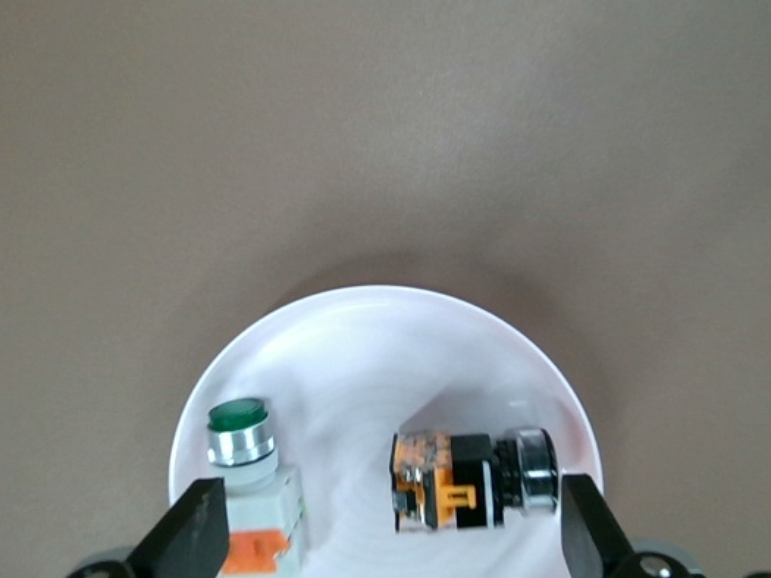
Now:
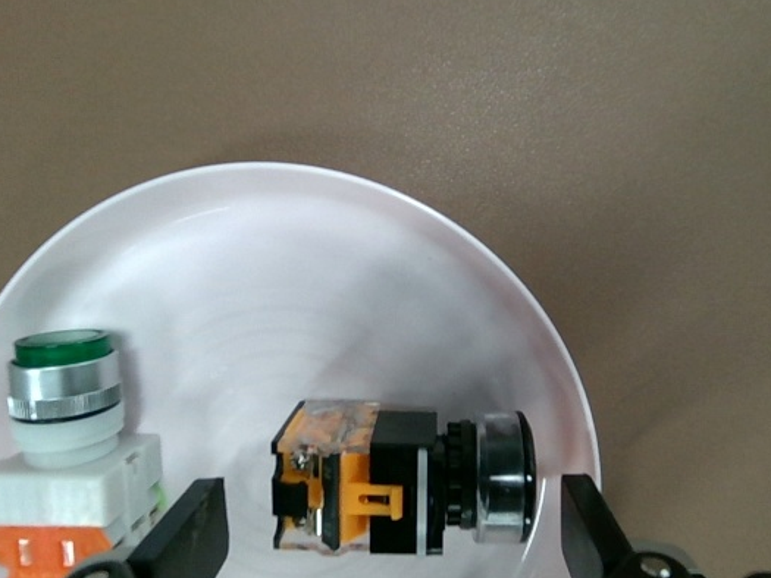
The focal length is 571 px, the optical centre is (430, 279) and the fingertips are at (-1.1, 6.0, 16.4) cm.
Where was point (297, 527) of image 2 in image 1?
[408, 517]
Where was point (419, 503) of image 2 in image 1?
[486, 496]
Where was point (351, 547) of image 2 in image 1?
[445, 527]
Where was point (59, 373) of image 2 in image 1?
[242, 434]
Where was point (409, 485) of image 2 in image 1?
[478, 485]
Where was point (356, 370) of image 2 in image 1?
[427, 408]
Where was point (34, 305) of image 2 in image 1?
[213, 388]
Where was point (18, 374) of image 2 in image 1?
[215, 435]
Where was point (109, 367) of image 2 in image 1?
[267, 424]
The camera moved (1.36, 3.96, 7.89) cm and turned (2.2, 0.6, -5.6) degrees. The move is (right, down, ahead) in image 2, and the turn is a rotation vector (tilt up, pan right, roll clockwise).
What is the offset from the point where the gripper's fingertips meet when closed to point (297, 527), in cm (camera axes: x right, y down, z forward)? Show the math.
Match in image 1: (408, 517)
Lens distortion: small
Corrected for the turn = (408, 517) rotated by (-2.2, -0.6, 5.6) degrees = (377, 540)
Disparity in x = 377 - 297 = 80 px
Pixels from centre = 377 - 430 = -53 px
Depth = (focal length * move right - pixels from centre * move ahead) / disparity = (571 * 1.36 - (-53) * 7.89) / 80 = (776.56 - (-418.17)) / 80 = 1194.73 / 80 = 14.9 cm
Right of the camera = (x - centre x) * depth / focal length = (297 - 430) * 14.9 / 571 = -3.5 cm
Down from the camera = (y - centre y) * depth / focal length = (527 - 279) * 14.9 / 571 = 6.5 cm
From the fingertips = (right, down, depth) - fingertips = (-3.5, 6.5, 14.9) - (-1.1, 6.0, 16.4) = (-2.4, 0.5, -1.5) cm
Between the fingers? maybe
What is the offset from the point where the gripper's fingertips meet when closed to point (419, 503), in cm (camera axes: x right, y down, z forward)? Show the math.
Match in image 1: (486, 496)
Lens distortion: small
Corrected for the turn = (486, 496) rotated by (-2.2, -0.6, 5.6) degrees = (458, 525)
Disparity in x = 458 - 419 = 39 px
Pixels from centre = 458 - 430 = 28 px
Depth = (focal length * move right - pixels from centre * move ahead) / disparity = (571 * 1.36 - 28 * 7.89) / 39 = (776.56 - 220.92) / 39 = 555.64 / 39 = 14.2 cm
Right of the camera = (x - centre x) * depth / focal length = (419 - 430) * 14.2 / 571 = -0.3 cm
Down from the camera = (y - centre y) * depth / focal length = (503 - 279) * 14.2 / 571 = 5.6 cm
From the fingertips = (right, down, depth) - fingertips = (-0.3, 5.6, 14.2) - (-1.1, 6.0, 16.4) = (0.8, -0.4, -2.2) cm
Between the fingers? yes
